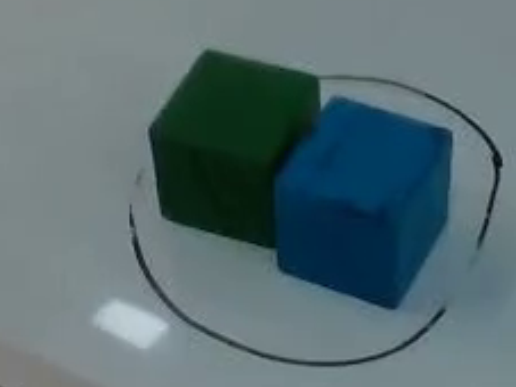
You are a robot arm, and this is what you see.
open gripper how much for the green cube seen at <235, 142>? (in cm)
5.0 cm
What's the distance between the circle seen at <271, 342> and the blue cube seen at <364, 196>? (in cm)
6.4 cm
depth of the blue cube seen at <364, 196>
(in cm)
46.7 cm
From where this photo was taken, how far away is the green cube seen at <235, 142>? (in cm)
48.8 cm
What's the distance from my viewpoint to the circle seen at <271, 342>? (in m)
0.490 m
